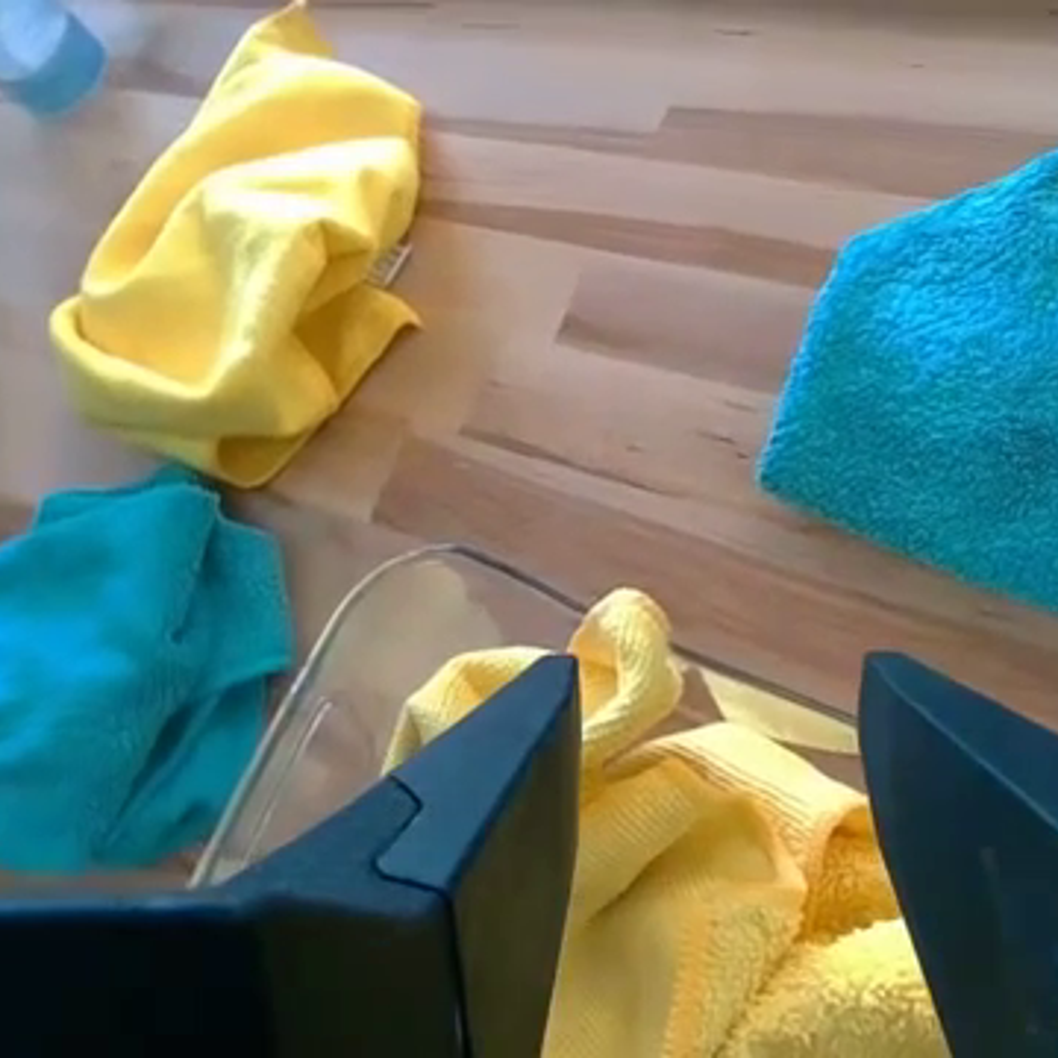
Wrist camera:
Tell me the width of the yellow cloth @ <224, 327> in the real world. Tell me briefly.

Just about 18.8 centimetres.

distance from the teal towel @ <86, 648> to the yellow cloth @ <224, 327>? Answer in a sentence.

My estimate is 13.3 centimetres.

Tell me the distance between the camera and the teal towel @ <86, 648>. Answer in a sentence.

The teal towel @ <86, 648> sits about 33.6 centimetres away.

